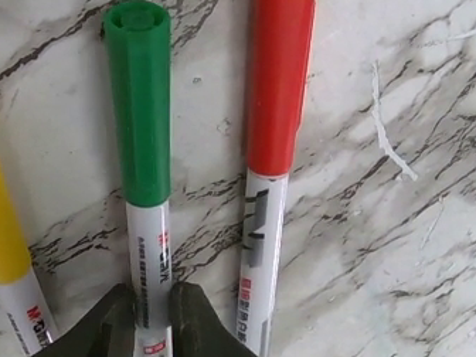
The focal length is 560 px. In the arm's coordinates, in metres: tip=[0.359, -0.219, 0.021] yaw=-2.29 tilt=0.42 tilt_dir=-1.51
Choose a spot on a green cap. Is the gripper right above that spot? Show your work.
Green cap: pixel (138, 26)
Going straight down, the gripper lands at: (152, 294)
Error right in the picture ~ -0.003 m
Error up in the picture ~ 0.072 m
Picture right, in the arm's axes = (cos(yaw), sin(yaw)) = (cos(-2.29), sin(-2.29)) = (-0.659, -0.752)
Picture up, in the arm's axes = (-sin(yaw), cos(yaw)) = (0.752, -0.659)
Move = error right * picture right + error up * picture up = -0.003 * (-0.659, -0.752) + 0.072 * (0.752, -0.659) = (0.056, -0.045) m
Goal = tip + move = (0.359, -0.219) + (0.056, -0.045) = (0.415, -0.264) m
Length of the move = sqrt(0.056**2 + (-0.045)**2) = 0.072 m
Lined up (within 0.02 m)? 0.072 >= 0.02, so no
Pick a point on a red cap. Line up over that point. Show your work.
Red cap: pixel (282, 12)
Going straight down, the gripper lands at: (152, 294)
Error right in the picture ~ 0.025 m
Error up in the picture ~ 0.073 m
Picture right, in the arm's axes = (cos(yaw), sin(yaw)) = (cos(-2.29), sin(-2.29)) = (-0.659, -0.752)
Picture up, in the arm's axes = (-sin(yaw), cos(yaw)) = (0.752, -0.659)
Move = error right * picture right + error up * picture up = 0.025 * (-0.659, -0.752) + 0.073 * (0.752, -0.659) = (0.038, -0.067) m
Goal = tip + move = (0.359, -0.219) + (0.038, -0.067) = (0.397, -0.286) m
Length of the move = sqrt(0.038**2 + (-0.067)**2) = 0.077 m
Lined up already (within 0.02 m)? 0.077 >= 0.02, so no
